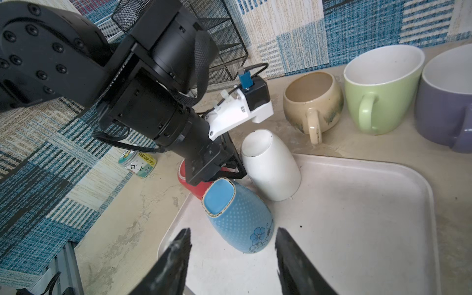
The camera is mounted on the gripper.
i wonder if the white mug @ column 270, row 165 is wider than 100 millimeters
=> Nope
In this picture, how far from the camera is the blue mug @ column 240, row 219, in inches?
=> 8.5 inches
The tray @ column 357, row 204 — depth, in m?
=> 0.229 meters
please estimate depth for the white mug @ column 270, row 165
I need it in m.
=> 0.244 meters
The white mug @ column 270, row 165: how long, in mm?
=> 121 millimeters
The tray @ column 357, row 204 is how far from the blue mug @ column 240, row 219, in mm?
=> 165 millimeters
